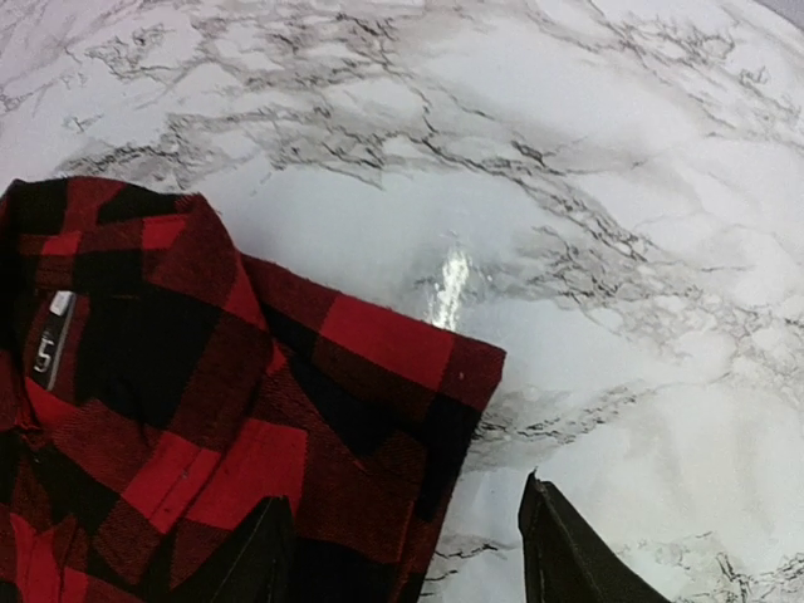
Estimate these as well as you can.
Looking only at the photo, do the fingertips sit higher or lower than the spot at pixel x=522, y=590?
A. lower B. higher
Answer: B.
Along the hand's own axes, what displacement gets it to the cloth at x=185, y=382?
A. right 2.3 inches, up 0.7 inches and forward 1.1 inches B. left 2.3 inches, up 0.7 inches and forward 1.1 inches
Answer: B.
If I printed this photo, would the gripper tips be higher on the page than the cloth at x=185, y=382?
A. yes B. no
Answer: B.
